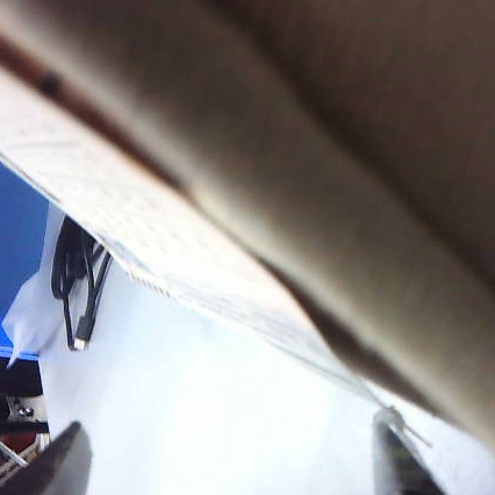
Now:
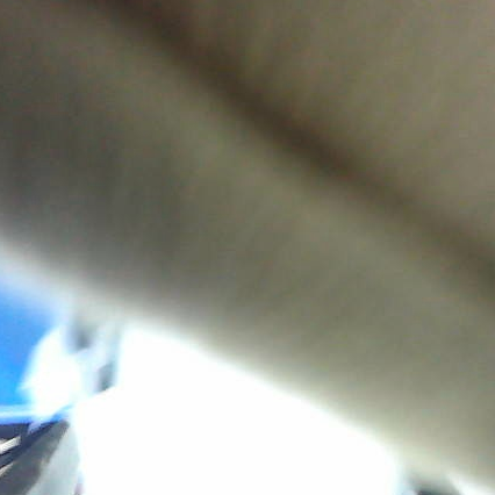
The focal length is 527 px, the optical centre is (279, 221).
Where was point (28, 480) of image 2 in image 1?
on the gripper
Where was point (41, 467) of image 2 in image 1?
on the gripper
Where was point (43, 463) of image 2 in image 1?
on the gripper
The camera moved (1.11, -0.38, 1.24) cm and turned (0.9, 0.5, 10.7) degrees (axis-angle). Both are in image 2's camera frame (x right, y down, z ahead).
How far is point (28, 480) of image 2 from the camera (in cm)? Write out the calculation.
Same point in image 1: it moves with the camera, so can't triangulate
Depth by eye ≈ 7.9 cm
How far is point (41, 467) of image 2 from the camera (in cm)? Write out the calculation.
Same point in image 1: it moves with the camera, so can't triangulate
Depth by eye ≈ 8.3 cm
